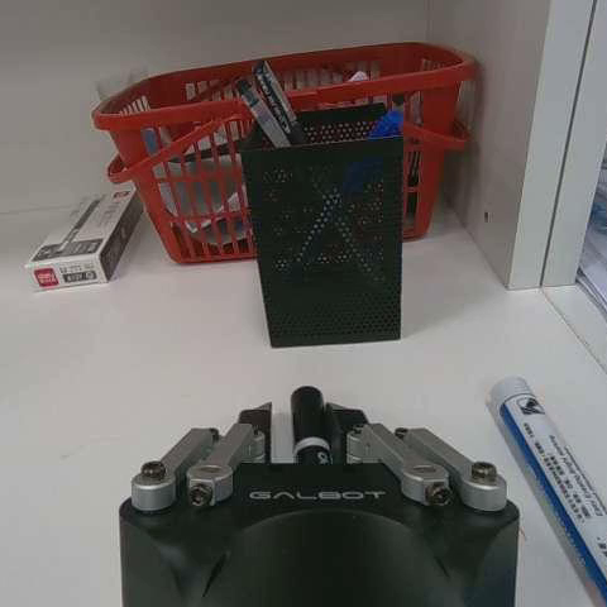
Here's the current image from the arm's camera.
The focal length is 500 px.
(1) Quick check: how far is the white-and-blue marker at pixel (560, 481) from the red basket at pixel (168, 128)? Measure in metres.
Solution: Roughly 0.271 metres
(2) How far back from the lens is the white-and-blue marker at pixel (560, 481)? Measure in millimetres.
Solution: Roughly 169 millimetres
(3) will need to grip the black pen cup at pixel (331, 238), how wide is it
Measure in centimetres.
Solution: Roughly 6.9 centimetres
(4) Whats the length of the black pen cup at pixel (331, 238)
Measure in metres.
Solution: Roughly 0.128 metres
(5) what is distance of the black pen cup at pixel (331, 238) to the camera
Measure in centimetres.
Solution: Roughly 23.7 centimetres
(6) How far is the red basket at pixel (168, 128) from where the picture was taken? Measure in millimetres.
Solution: Roughly 302 millimetres
